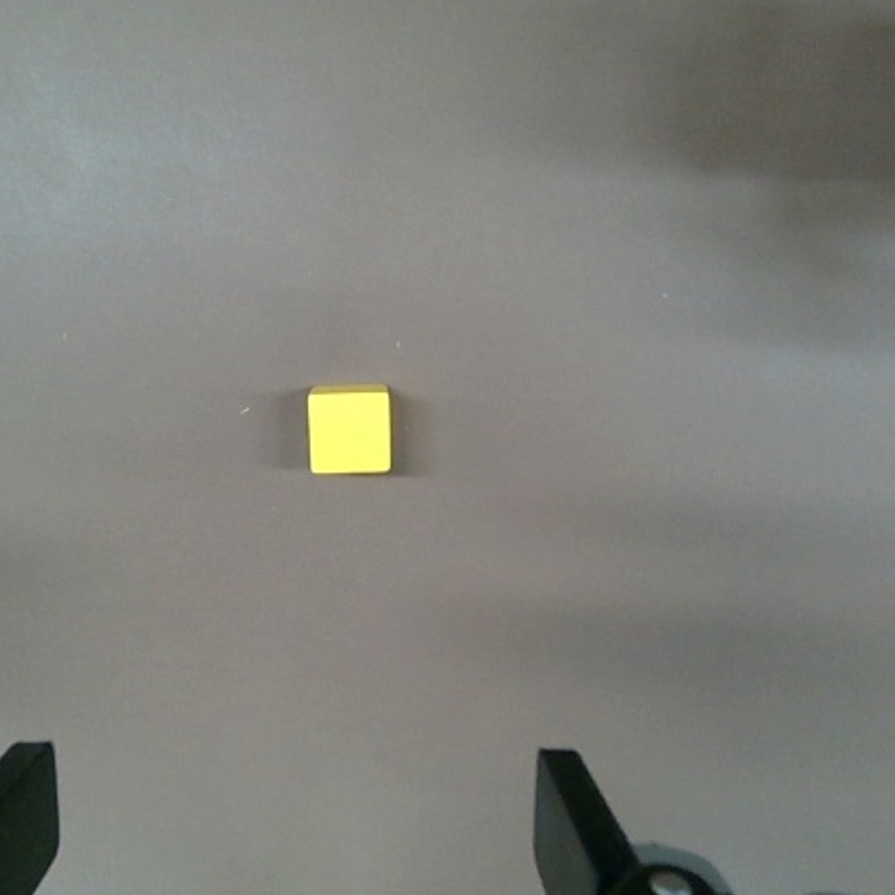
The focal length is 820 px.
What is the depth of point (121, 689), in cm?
60.3
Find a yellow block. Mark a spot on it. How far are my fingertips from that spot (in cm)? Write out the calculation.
Where the fingertips would meet: pixel (304, 769), depth ~ 16.4 cm
Yellow block: pixel (349, 414), depth ~ 50.2 cm
Ahead = object depth - fingertip depth = 50.2 - 16.4 = 33.8 cm
Right of the fingertips ~ 0.6 cm
Down from the fingertips ~ -9.5 cm
Total distance = sqrt(ahead**2 + right**2 + down**2) = sqrt(33.8**2 + 0.6**2 + (-9.5)**2) = 35.1 cm
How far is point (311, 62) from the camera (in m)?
0.506
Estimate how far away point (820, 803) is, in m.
0.598
